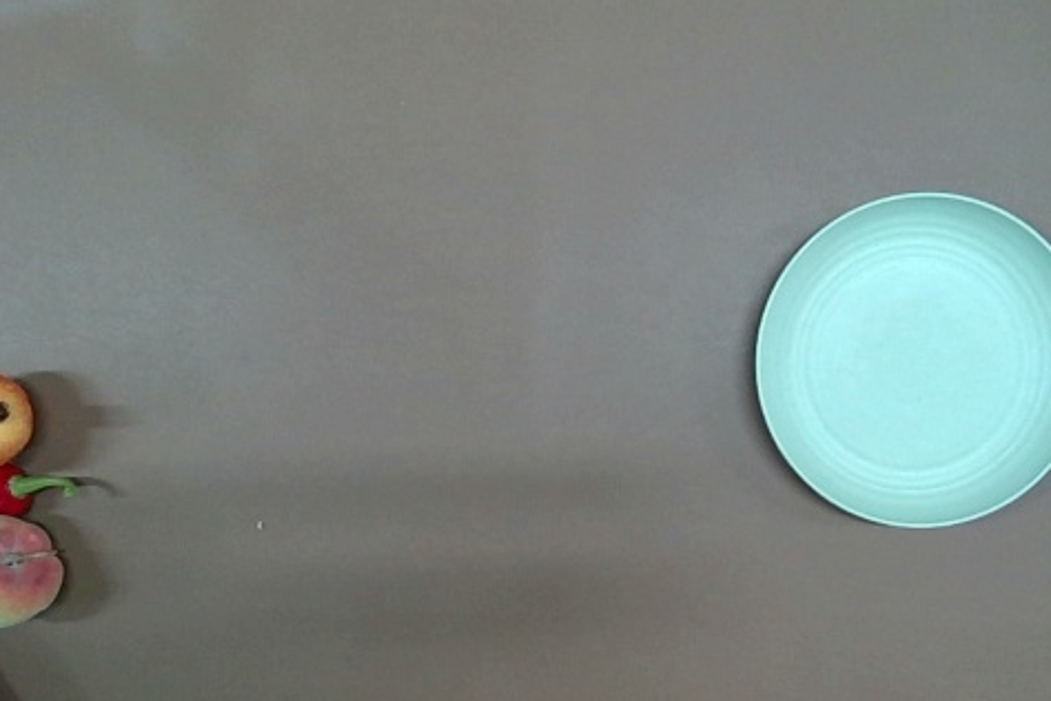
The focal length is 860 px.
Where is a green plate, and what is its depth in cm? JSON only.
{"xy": [927, 329], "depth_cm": 59.4}
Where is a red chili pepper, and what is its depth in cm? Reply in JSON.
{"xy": [5, 489], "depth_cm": 61.3}
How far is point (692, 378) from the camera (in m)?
0.61
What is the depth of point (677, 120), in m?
0.60
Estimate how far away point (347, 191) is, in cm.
61.1
